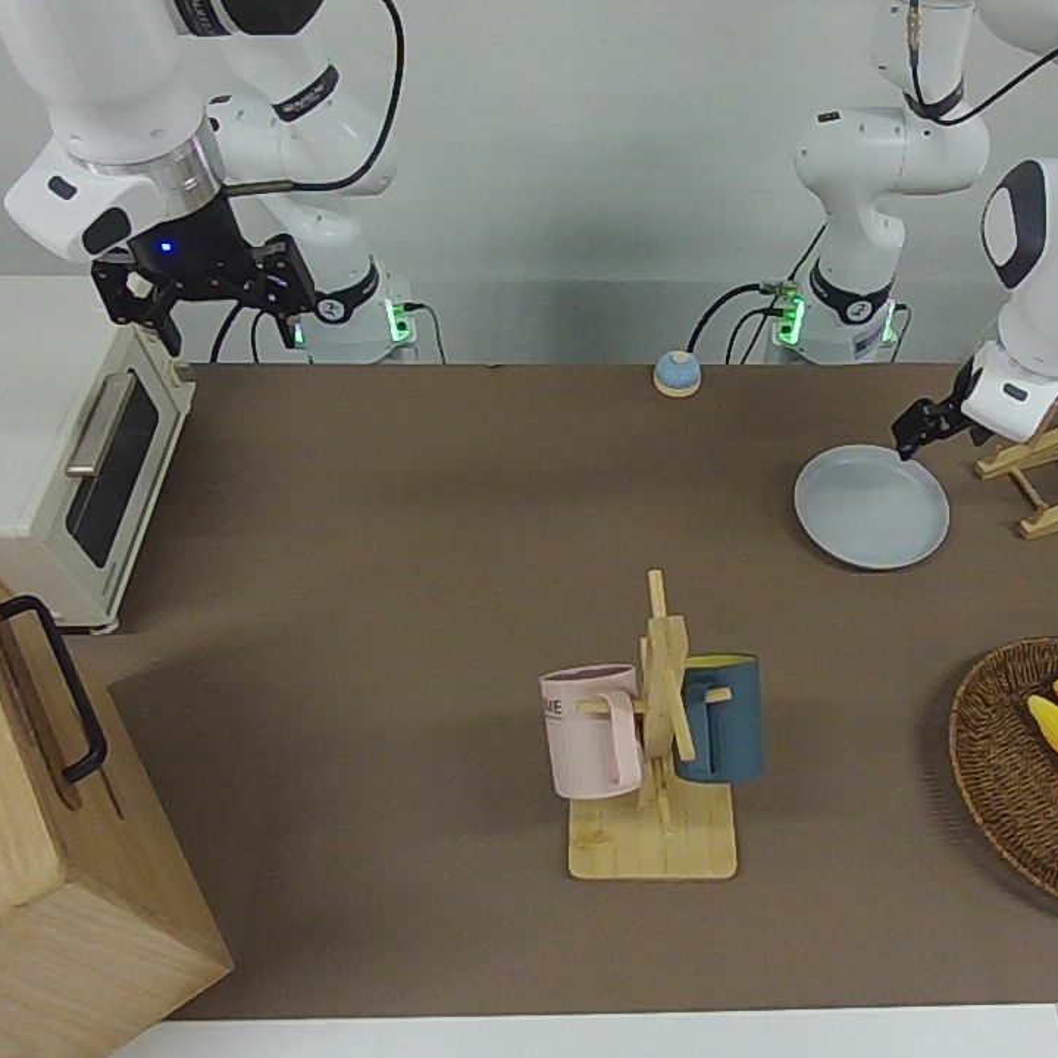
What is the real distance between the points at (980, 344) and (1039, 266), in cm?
10.4
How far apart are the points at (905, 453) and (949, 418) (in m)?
0.080
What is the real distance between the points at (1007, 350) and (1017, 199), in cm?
12.7
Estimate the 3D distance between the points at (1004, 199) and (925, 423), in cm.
22.1
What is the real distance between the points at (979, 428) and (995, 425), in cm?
20.3
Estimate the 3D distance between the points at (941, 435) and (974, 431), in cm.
9.9
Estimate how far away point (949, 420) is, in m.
0.918
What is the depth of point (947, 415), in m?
0.911
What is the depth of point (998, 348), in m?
0.809
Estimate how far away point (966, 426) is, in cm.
91.9
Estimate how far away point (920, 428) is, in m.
0.911
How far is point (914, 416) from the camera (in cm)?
92.0
